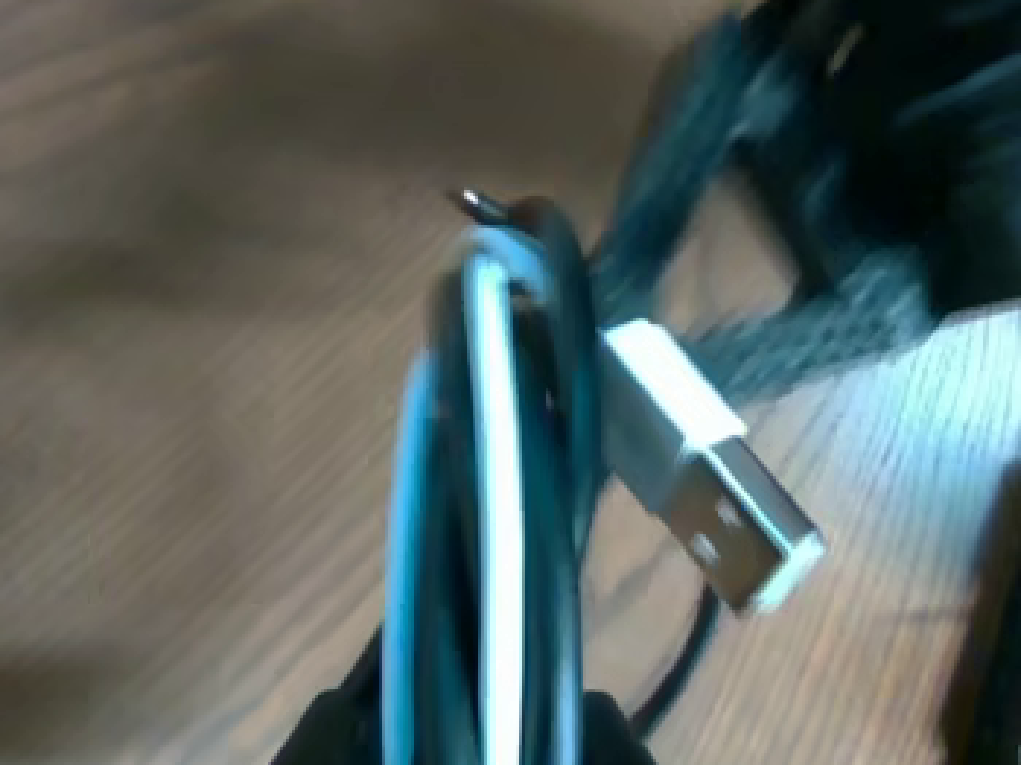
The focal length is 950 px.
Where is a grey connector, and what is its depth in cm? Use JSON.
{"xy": [678, 454], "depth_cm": 12.7}
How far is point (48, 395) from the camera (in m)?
0.274
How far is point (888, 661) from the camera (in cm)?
36.8
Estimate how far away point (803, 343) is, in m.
0.150
